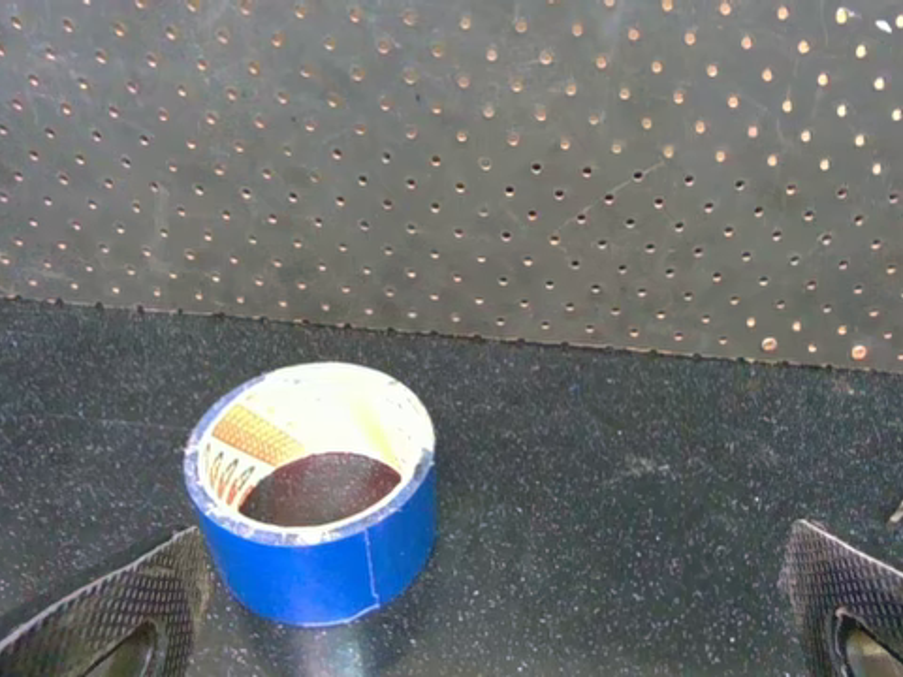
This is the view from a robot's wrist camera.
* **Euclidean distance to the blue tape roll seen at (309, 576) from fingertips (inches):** 5.4
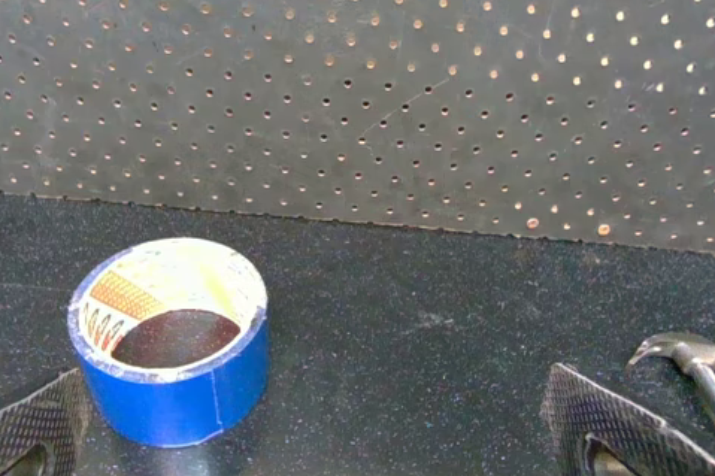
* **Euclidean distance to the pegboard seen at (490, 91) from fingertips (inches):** 10.2
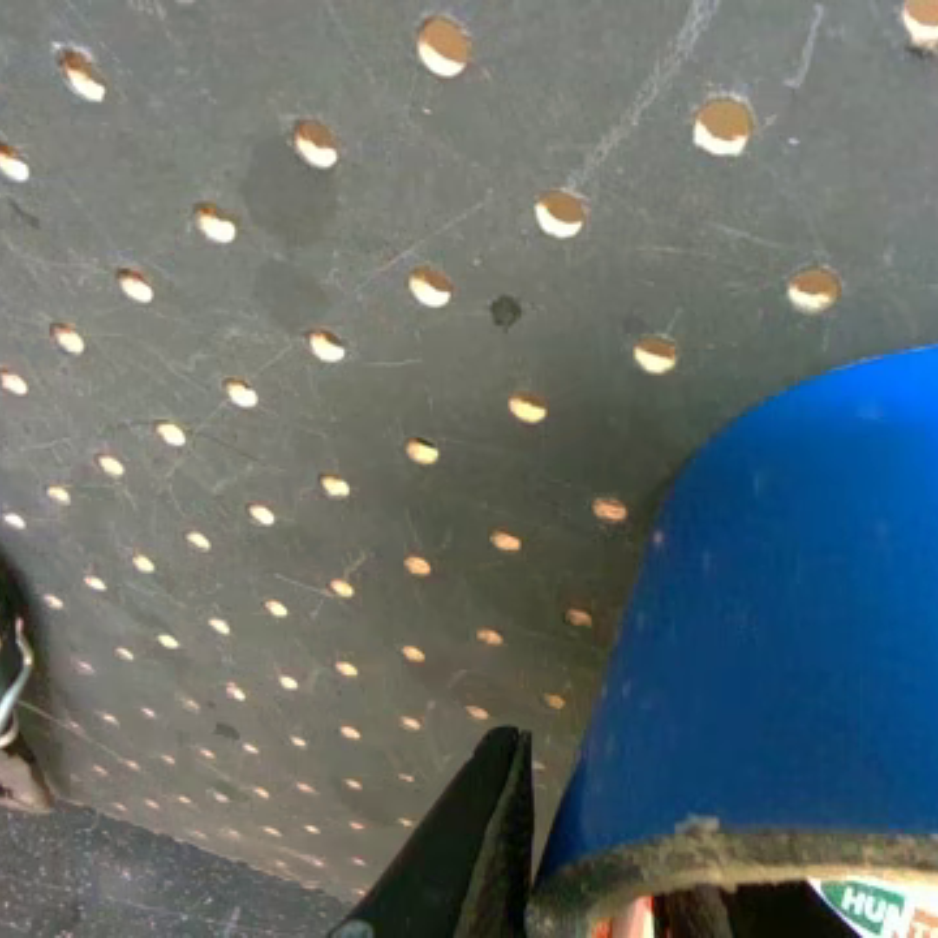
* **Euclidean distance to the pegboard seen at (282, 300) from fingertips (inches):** 2.6
